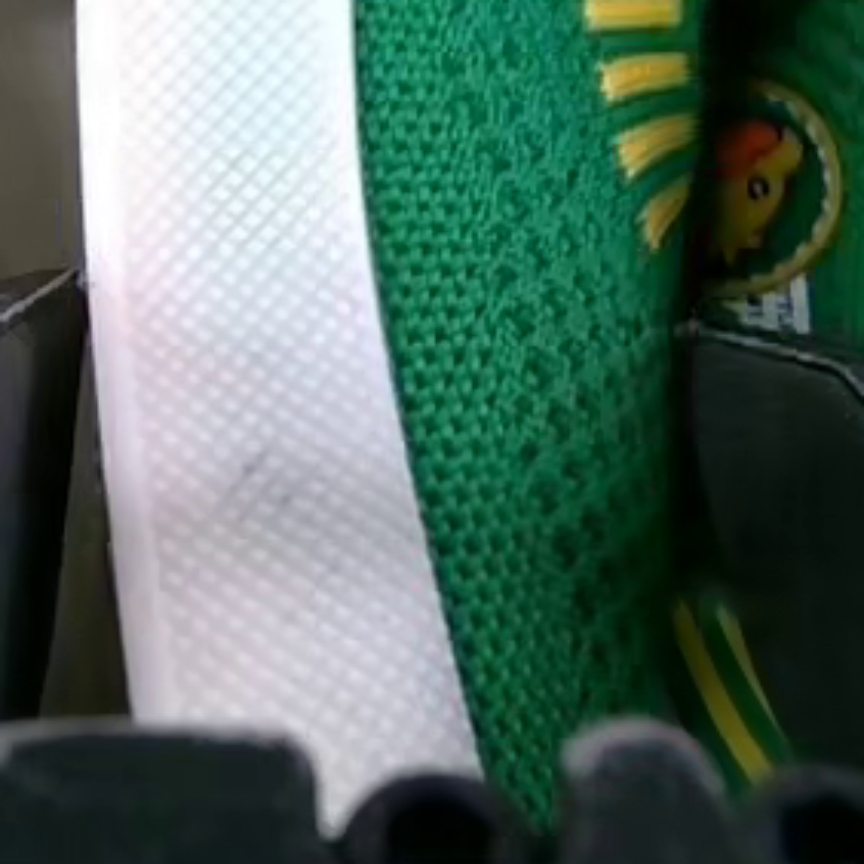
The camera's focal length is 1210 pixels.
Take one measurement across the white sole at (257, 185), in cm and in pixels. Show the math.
True size ~ 2.0 cm
Edge pixels: (84, 203), (359, 176)
Size in the image = sqrt((359 - 84)**2 + (203 - 176)**2) = 276 px
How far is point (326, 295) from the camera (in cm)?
8.5
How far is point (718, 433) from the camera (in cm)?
8.6
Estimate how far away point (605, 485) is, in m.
0.09
